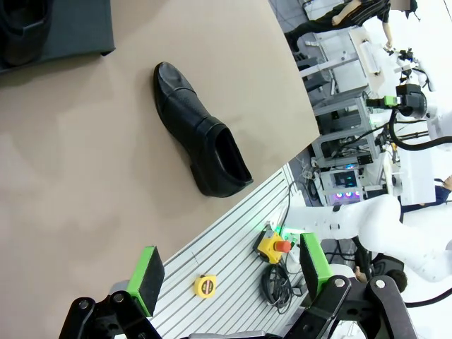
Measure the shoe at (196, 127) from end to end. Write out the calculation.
Actual size ~ 27.2 cm
Edge pixels: (161, 62), (233, 194)
Size in the image = sqrt((233 - 161)**2 + (194 - 62)**2) = 150 px
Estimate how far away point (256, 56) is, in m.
0.682
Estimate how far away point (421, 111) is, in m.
0.543
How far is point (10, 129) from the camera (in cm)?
26.6
